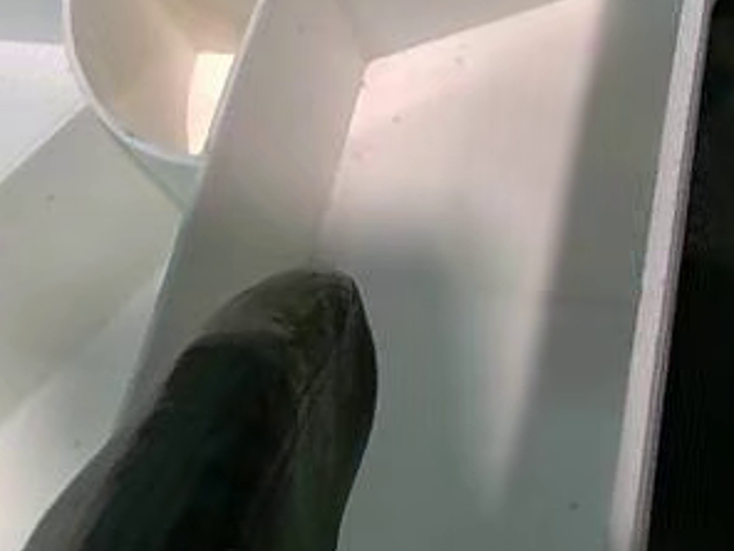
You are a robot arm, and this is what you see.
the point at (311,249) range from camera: 15.9 cm.
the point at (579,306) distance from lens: 14.2 cm.
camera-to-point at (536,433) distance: 13.4 cm.
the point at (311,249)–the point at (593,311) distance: 4.5 cm.
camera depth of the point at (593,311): 14.1 cm.
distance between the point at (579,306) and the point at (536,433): 2.0 cm.
